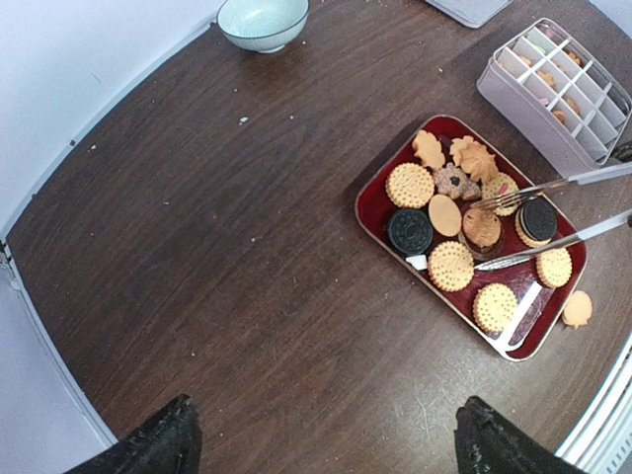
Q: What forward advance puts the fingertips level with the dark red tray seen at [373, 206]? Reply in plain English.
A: Along the tool axis, the dark red tray sits beyond the tool tip by 24.8 cm.
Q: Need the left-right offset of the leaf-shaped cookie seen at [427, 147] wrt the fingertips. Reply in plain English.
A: For the fingers to line up with the leaf-shaped cookie seen at [427, 147], the hand should shift 10.0 cm to the right.
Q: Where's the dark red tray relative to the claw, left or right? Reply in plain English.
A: Relative to the gripper, the dark red tray is on the right.
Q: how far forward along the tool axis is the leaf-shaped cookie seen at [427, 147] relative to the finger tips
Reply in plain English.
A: The forward distance from the fingertips along the approach axis to the leaf-shaped cookie seen at [427, 147] is 26.8 cm.
